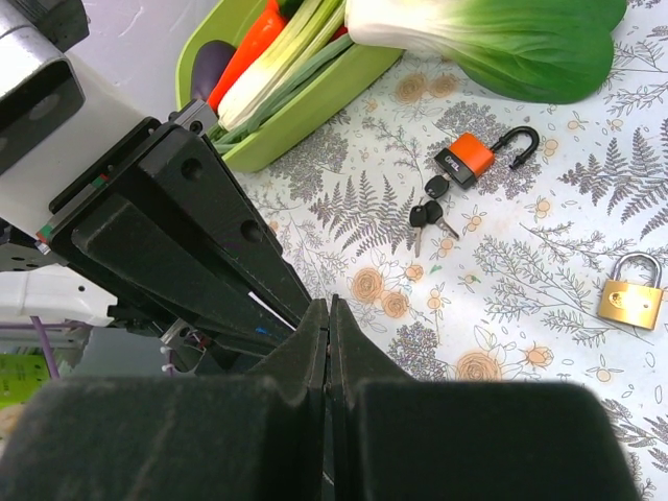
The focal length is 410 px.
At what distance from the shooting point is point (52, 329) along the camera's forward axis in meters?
0.757

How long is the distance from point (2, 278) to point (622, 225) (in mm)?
567

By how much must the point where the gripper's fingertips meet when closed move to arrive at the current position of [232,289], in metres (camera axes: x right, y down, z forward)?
(-0.038, -0.006, 0.009)

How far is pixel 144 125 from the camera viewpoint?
5.84 inches

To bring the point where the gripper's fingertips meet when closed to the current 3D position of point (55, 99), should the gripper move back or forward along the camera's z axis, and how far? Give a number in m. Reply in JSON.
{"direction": "back", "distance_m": 0.034}

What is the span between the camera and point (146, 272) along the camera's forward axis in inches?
5.60

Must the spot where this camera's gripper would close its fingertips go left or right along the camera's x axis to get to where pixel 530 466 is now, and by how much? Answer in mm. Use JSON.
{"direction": "right", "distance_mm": 16}

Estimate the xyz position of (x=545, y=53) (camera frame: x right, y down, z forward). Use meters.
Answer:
(0.183, -0.174, 0.351)

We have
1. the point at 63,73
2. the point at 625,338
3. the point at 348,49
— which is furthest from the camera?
the point at 348,49

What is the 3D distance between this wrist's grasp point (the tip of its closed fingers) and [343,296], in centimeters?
32.3

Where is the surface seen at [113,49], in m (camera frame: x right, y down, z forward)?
(-0.342, -0.318, 0.628)

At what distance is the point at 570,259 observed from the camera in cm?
34.9

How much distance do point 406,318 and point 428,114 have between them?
22.9 centimetres

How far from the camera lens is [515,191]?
1.272ft

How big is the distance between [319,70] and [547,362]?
375 mm

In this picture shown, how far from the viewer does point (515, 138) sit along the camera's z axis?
39.9cm

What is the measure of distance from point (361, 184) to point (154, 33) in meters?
0.451

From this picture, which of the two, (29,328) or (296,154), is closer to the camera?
(296,154)

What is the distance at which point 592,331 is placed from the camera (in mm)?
329

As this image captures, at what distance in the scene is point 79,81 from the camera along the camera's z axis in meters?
0.128

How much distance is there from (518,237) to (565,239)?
3.9 centimetres

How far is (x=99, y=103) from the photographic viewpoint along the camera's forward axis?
0.442 feet

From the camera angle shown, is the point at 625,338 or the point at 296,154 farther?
the point at 296,154

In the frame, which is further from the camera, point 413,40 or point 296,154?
point 296,154

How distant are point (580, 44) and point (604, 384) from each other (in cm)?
28.0

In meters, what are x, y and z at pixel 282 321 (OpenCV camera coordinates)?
(-0.021, 0.027, 0.167)

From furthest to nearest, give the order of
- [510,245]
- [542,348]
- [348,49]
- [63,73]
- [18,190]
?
[348,49]
[510,245]
[542,348]
[18,190]
[63,73]
